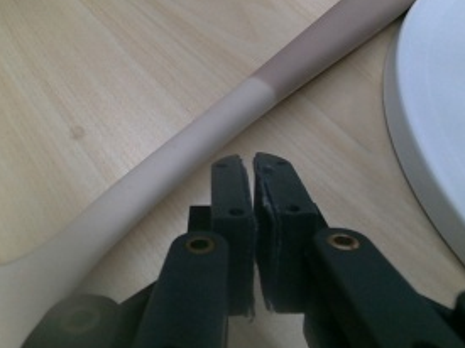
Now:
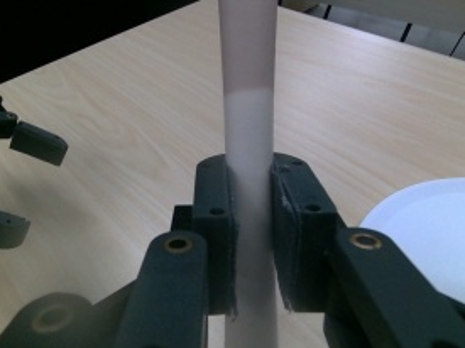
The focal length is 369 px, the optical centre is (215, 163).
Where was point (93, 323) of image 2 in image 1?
on the gripper
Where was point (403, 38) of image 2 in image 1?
out of view
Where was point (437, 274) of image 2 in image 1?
out of view
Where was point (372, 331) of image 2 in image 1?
on the gripper
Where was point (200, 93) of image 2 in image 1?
out of view
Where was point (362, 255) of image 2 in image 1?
on the gripper
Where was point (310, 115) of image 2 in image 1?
out of view
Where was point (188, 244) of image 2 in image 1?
on the gripper
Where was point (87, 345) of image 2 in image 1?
on the gripper
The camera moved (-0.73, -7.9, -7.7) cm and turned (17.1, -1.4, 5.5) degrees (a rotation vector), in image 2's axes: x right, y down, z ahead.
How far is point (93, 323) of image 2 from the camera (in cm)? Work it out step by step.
Same point in image 1: it moves with the camera, so can't triangulate
Estimated depth ≈ 5.6 cm
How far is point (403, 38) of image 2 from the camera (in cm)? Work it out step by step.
Same point in image 1: out of view, so can't triangulate
Estimated depth ≈ 175.3 cm
